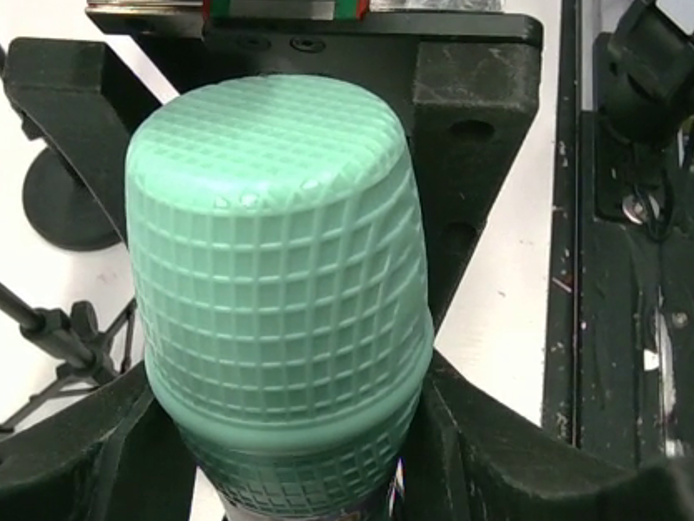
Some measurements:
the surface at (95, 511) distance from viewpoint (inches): 2.9
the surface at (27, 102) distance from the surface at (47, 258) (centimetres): 45.7
